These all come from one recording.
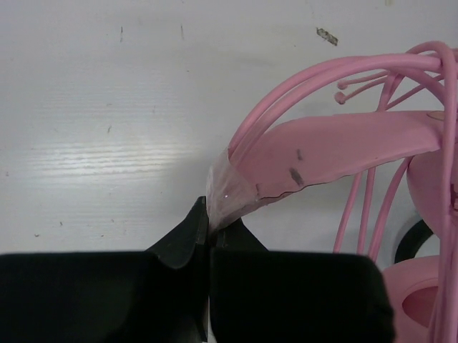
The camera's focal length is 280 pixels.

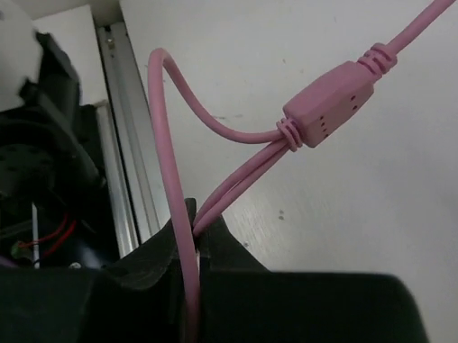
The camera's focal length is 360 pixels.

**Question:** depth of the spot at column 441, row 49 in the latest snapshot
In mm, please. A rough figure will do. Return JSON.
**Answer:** {"answer_mm": 395}

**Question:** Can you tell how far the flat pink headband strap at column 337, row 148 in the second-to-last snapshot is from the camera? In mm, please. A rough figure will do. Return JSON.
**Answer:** {"answer_mm": 106}

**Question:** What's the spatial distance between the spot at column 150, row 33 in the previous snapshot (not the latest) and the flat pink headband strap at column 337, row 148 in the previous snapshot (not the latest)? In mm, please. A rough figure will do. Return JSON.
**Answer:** {"answer_mm": 274}

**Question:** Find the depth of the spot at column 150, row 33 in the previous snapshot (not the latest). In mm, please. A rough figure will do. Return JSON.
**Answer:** {"answer_mm": 303}

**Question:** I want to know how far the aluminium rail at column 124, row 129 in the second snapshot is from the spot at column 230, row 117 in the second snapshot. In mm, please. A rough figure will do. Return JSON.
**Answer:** {"answer_mm": 117}

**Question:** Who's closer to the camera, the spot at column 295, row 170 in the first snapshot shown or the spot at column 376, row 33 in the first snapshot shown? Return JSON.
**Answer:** {"answer": "spot at column 295, row 170 in the first snapshot shown"}

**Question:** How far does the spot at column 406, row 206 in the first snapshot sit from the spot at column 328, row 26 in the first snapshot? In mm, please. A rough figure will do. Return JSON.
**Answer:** {"answer_mm": 248}

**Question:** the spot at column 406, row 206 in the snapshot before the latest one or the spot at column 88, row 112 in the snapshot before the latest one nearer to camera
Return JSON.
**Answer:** {"answer": "spot at column 88, row 112 in the snapshot before the latest one"}

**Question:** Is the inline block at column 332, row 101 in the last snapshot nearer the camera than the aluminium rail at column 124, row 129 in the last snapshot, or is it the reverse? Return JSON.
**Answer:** {"answer": "inline block"}

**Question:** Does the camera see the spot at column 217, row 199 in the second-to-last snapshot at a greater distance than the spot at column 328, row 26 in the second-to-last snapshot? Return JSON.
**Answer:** {"answer": false}

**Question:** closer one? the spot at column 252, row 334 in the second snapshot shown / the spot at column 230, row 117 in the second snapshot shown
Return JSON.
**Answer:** {"answer": "spot at column 252, row 334 in the second snapshot shown"}

